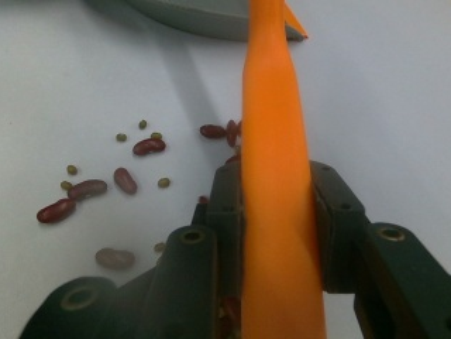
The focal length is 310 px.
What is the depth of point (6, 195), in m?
0.14
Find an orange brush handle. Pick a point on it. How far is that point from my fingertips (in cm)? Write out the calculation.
Where the fingertips would meet: pixel (268, 186), depth ≈ 11.2 cm
Orange brush handle: pixel (283, 307), depth ≈ 7.3 cm
Forward = object depth - fingertip depth = 7.3 - 11.2 = -3.9 cm
Right of the fingertips ≈ 0.1 cm
Down from the fingertips ≈ 2.6 cm
Total distance = √(forward² + right² + down²) = √((-3.9)² + 0.1² + 2.6²) = 4.7 cm
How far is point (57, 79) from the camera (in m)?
0.18
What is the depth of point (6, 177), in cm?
14.9
